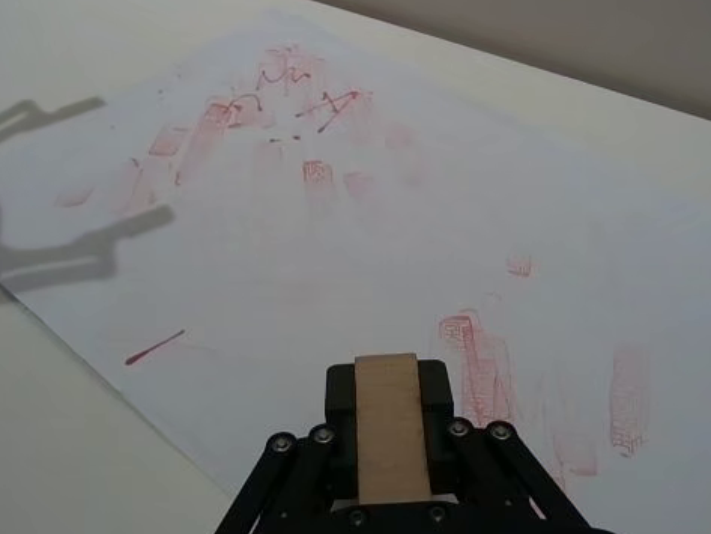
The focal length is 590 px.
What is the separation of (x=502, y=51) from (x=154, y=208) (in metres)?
0.212

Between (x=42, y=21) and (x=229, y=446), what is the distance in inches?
10.96

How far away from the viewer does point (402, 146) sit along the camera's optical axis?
27.5 centimetres

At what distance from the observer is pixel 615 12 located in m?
0.284

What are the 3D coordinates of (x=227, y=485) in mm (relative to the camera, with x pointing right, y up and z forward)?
(-39, -66, 185)

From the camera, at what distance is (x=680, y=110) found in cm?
30.6

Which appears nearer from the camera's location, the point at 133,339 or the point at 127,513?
the point at 127,513

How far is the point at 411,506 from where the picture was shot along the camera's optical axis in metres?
0.114

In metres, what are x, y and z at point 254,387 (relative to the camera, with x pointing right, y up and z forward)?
(-0.034, -0.040, 0.204)

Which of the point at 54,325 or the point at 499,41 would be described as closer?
the point at 54,325

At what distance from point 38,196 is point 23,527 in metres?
0.136

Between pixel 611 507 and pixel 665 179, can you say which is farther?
pixel 665 179

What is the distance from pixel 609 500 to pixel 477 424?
0.148 feet

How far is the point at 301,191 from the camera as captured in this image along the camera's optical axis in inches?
10.13

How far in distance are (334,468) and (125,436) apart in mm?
85

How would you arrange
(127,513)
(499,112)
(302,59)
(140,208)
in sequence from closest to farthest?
1. (127,513)
2. (140,208)
3. (499,112)
4. (302,59)

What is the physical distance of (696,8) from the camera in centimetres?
26.4

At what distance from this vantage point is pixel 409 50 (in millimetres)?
319

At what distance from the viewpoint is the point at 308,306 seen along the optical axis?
22.3 centimetres

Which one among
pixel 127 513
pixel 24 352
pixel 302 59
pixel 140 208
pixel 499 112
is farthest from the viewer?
pixel 302 59

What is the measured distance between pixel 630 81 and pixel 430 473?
0.256 metres

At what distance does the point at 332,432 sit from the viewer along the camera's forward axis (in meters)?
0.150

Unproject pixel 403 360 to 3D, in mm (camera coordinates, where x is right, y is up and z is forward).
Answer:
(14, -26, 167)
